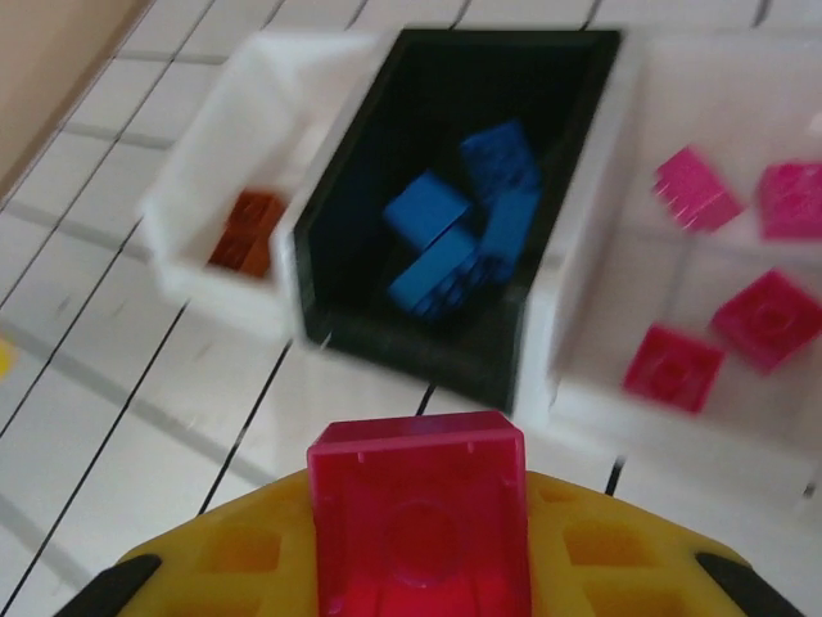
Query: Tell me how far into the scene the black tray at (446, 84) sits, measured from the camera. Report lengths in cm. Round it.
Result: 29 cm
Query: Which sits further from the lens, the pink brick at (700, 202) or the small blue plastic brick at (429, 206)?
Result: The small blue plastic brick
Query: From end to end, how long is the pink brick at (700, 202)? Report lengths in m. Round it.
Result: 0.04 m
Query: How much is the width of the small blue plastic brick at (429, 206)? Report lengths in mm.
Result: 37 mm
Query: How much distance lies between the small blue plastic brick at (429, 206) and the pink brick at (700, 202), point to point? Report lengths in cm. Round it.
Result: 13 cm
